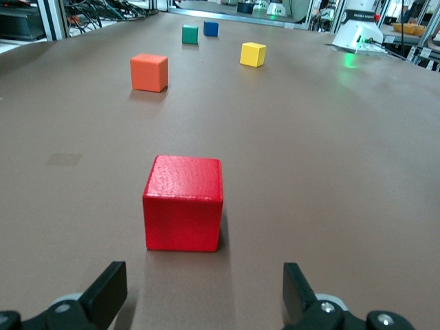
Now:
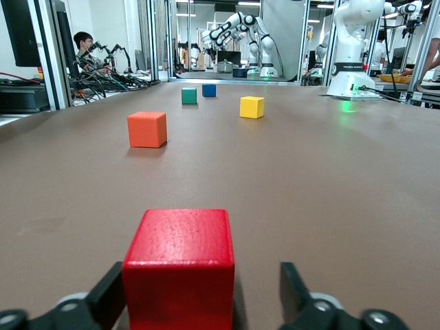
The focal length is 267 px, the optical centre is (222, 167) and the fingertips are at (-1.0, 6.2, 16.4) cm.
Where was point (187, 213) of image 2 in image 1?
[189, 160]
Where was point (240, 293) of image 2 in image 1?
[226, 222]
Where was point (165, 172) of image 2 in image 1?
[166, 118]
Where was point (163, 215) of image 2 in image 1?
[170, 161]
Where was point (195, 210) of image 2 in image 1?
[195, 158]
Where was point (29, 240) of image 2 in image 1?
[55, 171]
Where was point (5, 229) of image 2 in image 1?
[33, 160]
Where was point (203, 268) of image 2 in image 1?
[200, 202]
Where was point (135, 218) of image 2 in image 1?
[142, 160]
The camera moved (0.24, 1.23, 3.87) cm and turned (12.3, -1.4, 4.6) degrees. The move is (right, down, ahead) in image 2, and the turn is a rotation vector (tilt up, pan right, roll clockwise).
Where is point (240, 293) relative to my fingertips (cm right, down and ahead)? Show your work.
Match in image 1: (226, 222)
Lens distortion: small
With the camera's turn undone = (226, 222) rotated by (-12.3, 1.4, -4.6) degrees = (240, 285)
Parallax in y = 285 - 293 = -8 px, too small to triangulate
Depth ≈ 16.1 cm
Right of the camera = (x - centre x) × depth / focal length = (240 - 222) × 16.1 / 267 = 1.1 cm
Down from the camera = (y - centre y) × depth / focal length = (293 - 167) × 16.1 / 267 = 7.6 cm
Offset = (right, down, depth) - fingertips = (1.1, 7.6, 16.1) - (-1.0, 6.2, 16.4) = (2.1, 1.4, -0.3) cm
Between the fingers? maybe
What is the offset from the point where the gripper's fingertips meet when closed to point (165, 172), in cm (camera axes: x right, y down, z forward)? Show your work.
Match in image 1: (166, 118)
Lens distortion: small
With the camera's turn undone = (166, 118) rotated by (-12.3, 1.4, -4.6) degrees = (172, 180)
Parallax in y = 180 - 172 = 8 px, too small to triangulate
Depth ≈ 33.6 cm
Right of the camera = (x - centre x) × depth / focal length = (165 - 222) × 33.6 / 267 = -7.2 cm
Down from the camera = (y - centre y) × depth / focal length = (172 - 167) × 33.6 / 267 = 0.6 cm
Offset = (right, down, depth) - fingertips = (-7.2, 0.6, 33.6) - (-1.0, 6.2, 16.4) = (-6.2, -5.6, 17.2) cm
Between the fingers? no
